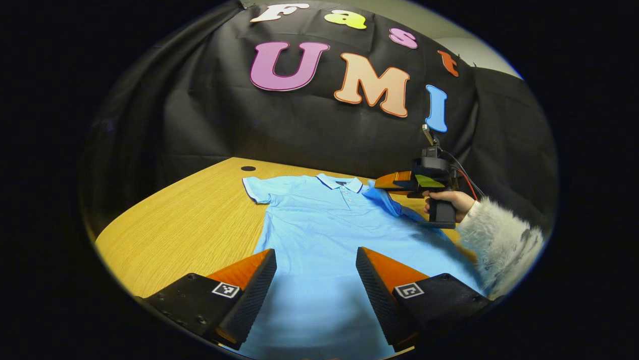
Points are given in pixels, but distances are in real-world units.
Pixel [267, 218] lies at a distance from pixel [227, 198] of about 12 cm.
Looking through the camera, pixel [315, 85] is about 52 cm away.
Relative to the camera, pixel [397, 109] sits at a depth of 56 cm.
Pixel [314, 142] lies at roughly 61 cm from the camera.
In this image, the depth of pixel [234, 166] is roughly 52 cm.
